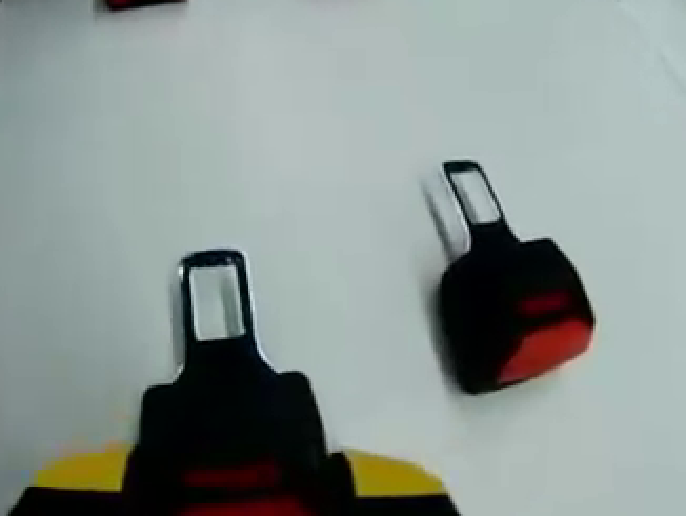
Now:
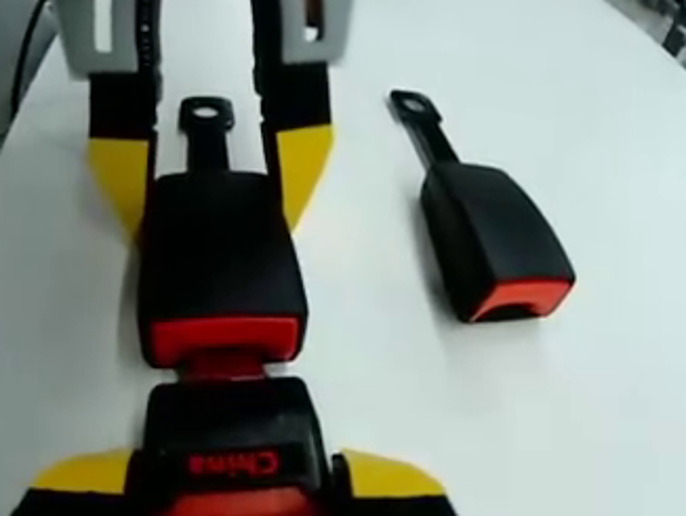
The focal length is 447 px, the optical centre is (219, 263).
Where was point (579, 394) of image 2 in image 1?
[411, 21]
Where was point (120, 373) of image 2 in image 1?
[100, 18]
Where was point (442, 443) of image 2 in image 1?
[296, 25]
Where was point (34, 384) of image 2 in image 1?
[50, 33]
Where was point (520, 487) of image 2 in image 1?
[362, 49]
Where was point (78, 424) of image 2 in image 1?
[76, 39]
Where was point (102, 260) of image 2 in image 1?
out of view
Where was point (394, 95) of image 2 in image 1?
out of view
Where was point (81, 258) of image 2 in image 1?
out of view
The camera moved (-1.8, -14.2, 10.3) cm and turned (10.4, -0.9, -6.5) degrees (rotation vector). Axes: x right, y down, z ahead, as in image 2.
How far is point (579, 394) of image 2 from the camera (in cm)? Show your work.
In image 1: (411, 21)
Lens distortion: too large to triangulate
Depth by eye ≈ 13.3 cm
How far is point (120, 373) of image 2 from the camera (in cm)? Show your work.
In image 1: (100, 18)
Lens distortion: too large to triangulate
Depth by eye ≈ 14.2 cm
